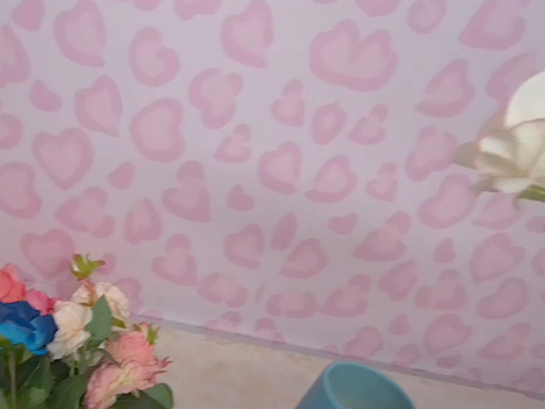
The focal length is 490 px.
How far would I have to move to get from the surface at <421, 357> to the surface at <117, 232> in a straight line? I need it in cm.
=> 51.8
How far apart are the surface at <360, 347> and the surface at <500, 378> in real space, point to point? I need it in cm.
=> 25.6
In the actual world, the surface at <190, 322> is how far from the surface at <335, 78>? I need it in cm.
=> 36.1
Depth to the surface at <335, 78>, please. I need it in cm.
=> 62.1
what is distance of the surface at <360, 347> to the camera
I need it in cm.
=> 79.9
